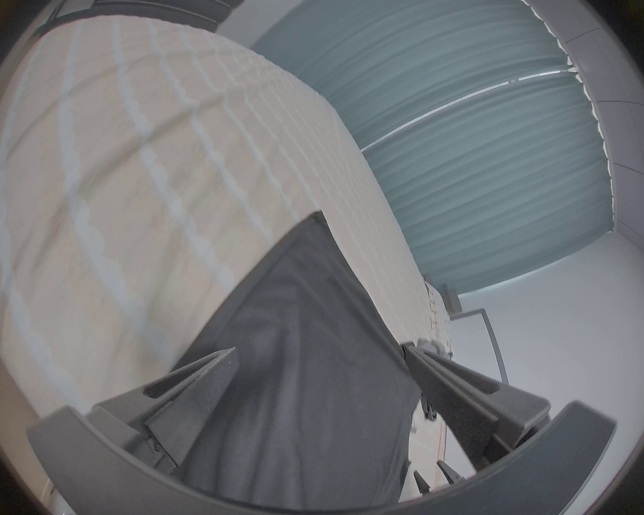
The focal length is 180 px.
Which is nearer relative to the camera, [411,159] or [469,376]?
[469,376]

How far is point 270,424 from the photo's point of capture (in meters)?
0.124

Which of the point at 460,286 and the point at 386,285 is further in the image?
the point at 460,286

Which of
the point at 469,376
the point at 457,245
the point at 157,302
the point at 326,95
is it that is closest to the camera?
the point at 469,376

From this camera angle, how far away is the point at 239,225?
0.593ft

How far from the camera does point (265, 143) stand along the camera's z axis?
0.262m

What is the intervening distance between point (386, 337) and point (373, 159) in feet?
4.682

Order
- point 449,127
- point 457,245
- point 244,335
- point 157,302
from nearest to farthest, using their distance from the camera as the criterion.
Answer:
point 157,302 < point 244,335 < point 449,127 < point 457,245

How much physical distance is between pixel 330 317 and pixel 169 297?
19.1cm

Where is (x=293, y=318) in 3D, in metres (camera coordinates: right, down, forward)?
(-0.031, 0.067, 0.192)

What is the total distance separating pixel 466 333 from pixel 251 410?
1.697 meters

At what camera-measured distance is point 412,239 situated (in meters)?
1.555

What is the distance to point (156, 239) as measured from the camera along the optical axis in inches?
4.38

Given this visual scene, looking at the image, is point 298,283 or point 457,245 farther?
point 457,245

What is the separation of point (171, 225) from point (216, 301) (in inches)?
2.96

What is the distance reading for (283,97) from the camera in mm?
391

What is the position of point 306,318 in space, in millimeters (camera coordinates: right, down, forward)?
(-18, 72, 207)

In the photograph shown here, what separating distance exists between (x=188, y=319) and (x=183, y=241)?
0.208 ft

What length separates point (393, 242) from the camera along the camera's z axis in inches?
31.13

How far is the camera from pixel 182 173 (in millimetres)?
141

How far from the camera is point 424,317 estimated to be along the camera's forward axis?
891 millimetres

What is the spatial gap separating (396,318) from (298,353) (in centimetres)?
38.5

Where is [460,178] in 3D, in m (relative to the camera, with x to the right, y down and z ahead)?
(1.088, -0.629, 1.167)
